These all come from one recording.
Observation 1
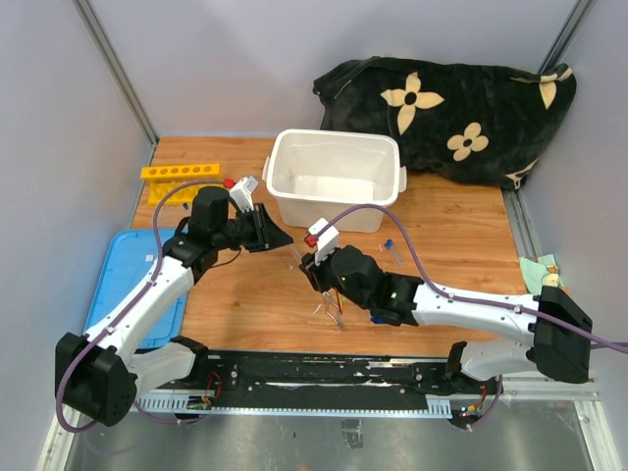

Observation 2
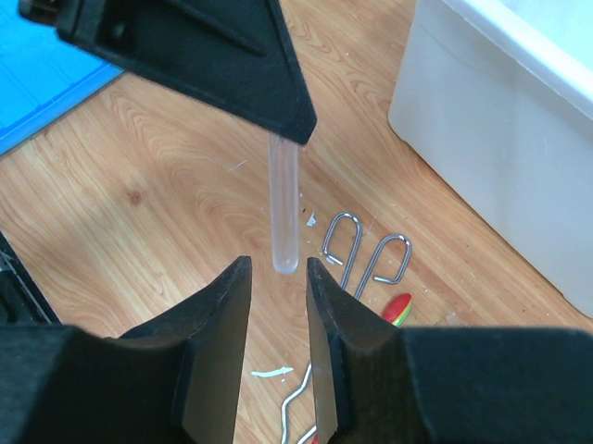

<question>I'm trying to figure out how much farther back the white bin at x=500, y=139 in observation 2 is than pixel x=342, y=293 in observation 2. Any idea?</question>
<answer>15.0 centimeters.</answer>
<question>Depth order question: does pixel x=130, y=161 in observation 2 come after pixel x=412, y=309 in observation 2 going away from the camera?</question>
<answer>Yep.</answer>
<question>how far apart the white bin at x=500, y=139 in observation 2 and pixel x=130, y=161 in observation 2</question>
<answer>33.3 centimeters.</answer>
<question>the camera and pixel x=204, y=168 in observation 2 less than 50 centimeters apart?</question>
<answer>Yep.</answer>
